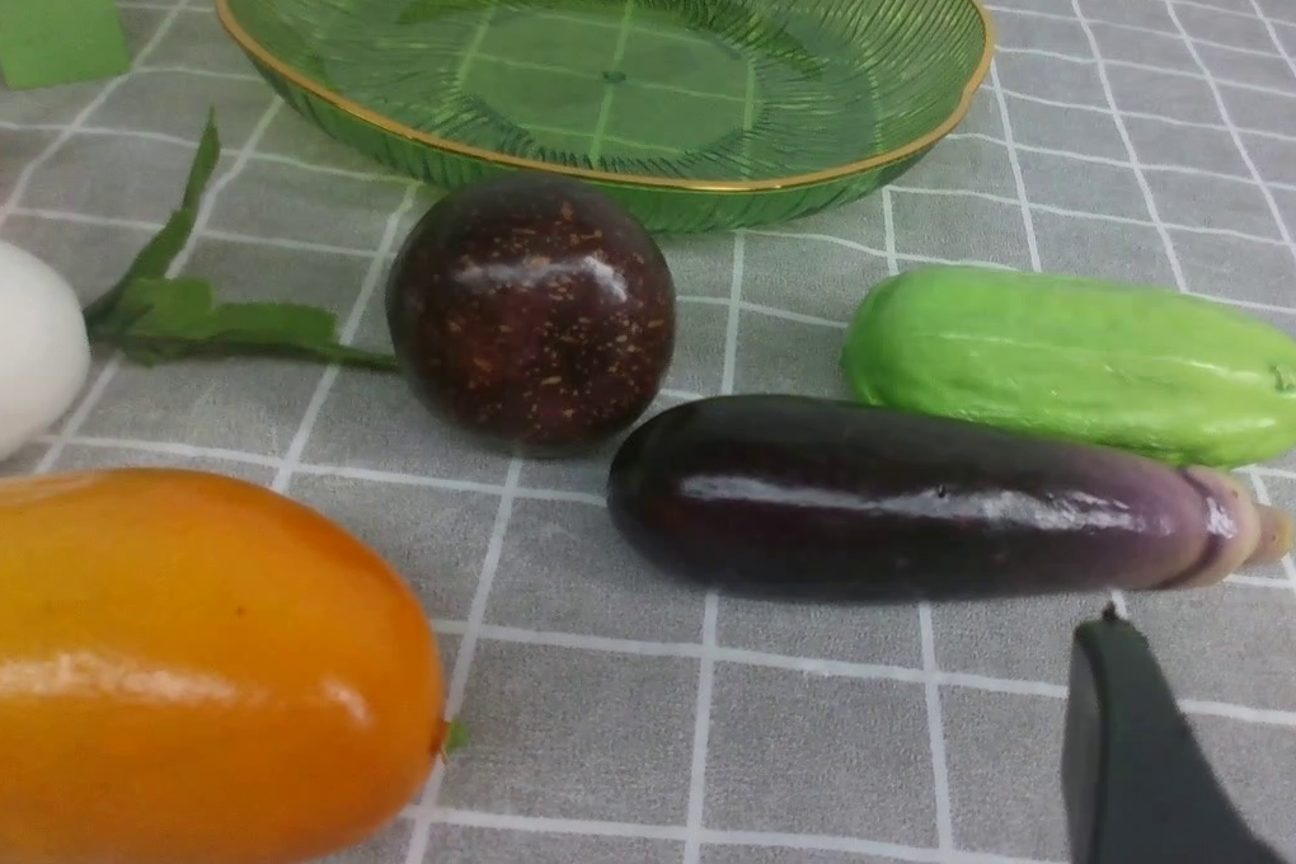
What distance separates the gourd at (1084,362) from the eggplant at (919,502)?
0.061 meters
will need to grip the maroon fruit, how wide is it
0.062 meters
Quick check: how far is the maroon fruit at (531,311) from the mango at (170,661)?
0.101 meters
